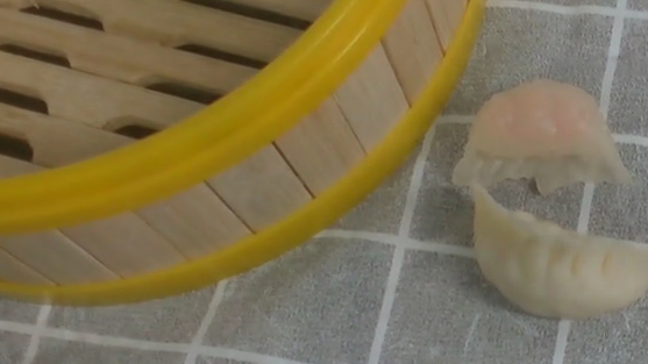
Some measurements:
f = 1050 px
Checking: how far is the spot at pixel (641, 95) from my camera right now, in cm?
29.3

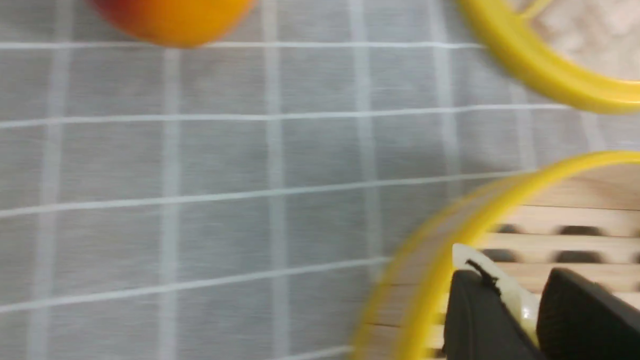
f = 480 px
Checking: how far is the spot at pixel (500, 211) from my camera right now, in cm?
19.2

